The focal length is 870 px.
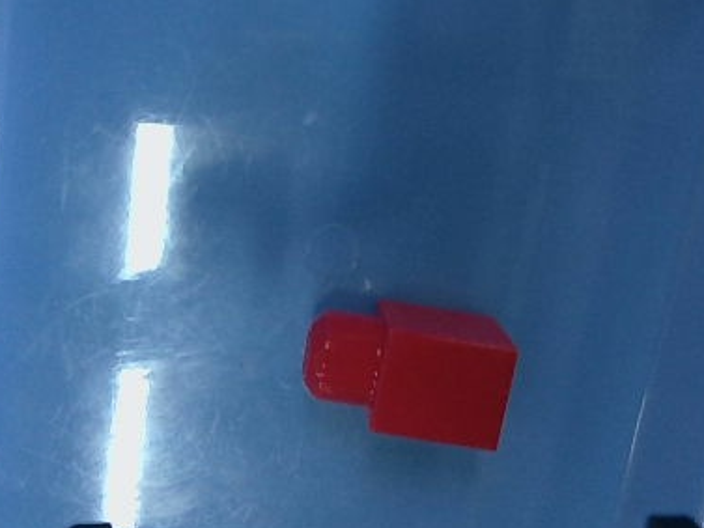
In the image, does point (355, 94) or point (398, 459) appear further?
point (398, 459)

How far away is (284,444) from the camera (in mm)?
280

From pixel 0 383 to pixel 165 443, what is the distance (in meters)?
0.055

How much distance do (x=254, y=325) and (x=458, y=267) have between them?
0.215ft

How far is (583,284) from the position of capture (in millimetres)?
275

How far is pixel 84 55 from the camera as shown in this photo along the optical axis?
0.808 ft

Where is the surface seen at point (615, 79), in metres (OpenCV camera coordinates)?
(0.078, -0.055, 0.260)

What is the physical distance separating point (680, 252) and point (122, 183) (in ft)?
0.567

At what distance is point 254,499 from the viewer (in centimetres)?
28.3

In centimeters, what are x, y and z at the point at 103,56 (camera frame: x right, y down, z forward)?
(-7.2, -6.0, 24.7)

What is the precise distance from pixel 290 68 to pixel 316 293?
0.069m

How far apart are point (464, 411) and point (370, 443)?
45 mm

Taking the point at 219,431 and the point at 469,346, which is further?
the point at 219,431

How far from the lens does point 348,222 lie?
0.264 meters

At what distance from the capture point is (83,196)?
256 millimetres

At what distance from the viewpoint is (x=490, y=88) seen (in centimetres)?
25.7

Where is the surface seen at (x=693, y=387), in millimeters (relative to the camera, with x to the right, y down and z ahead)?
(104, 37, 272)

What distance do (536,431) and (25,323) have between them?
0.544ft

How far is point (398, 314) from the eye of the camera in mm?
258

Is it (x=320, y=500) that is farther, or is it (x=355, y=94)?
(x=320, y=500)

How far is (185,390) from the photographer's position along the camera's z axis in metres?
0.273
